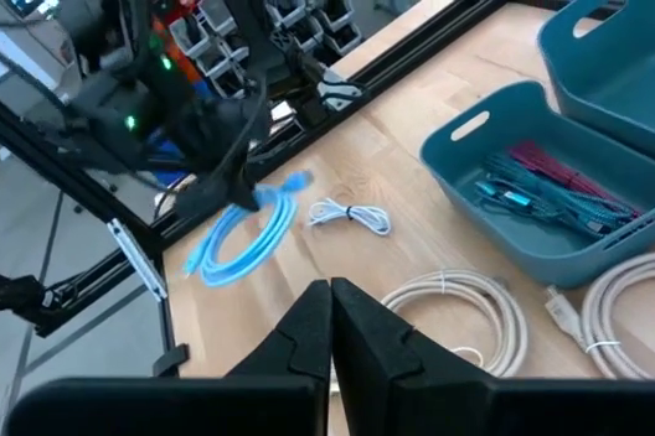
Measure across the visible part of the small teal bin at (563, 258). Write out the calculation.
Real size ≈ 20.8 cm
Edges: (477, 104), (635, 255)
Apparent size = √((635 - 477)² + (255 - 104)²) = 219 px
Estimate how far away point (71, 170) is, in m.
0.59
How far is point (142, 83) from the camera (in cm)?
34.9
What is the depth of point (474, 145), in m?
0.46
